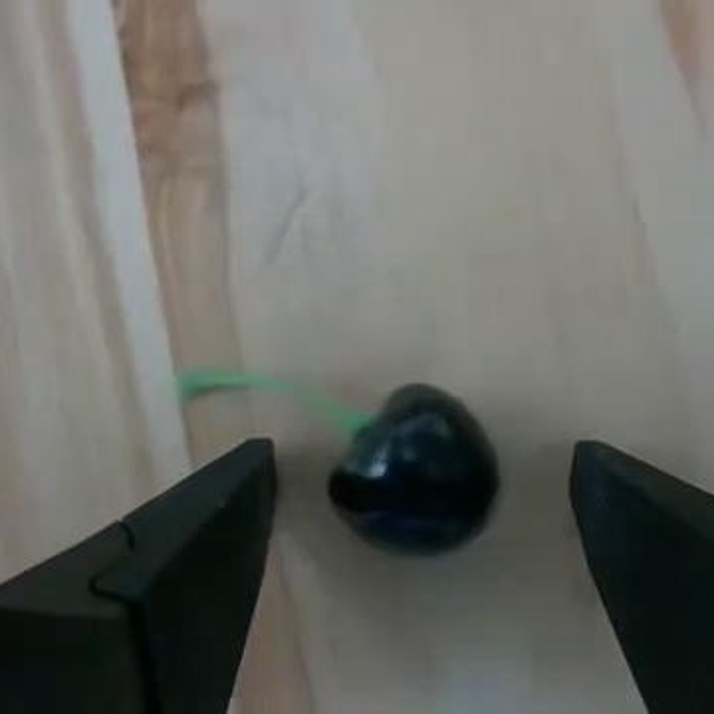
**Question:** Determine whether the dark glossy cherry is wider than 1 centimetre.
A: Yes
B: No
**Answer:** A

**Question:** Distance of the dark glossy cherry from the lens?
A: 9.8 centimetres
B: 18.6 centimetres
**Answer:** A

